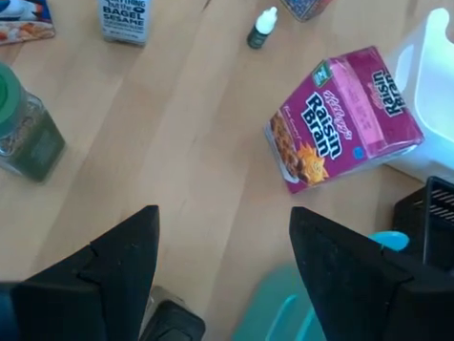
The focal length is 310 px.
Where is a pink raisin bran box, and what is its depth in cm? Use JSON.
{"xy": [344, 114], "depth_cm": 19.3}
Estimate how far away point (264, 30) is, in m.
0.307
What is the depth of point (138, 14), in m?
0.260
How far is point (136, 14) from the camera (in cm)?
26.0
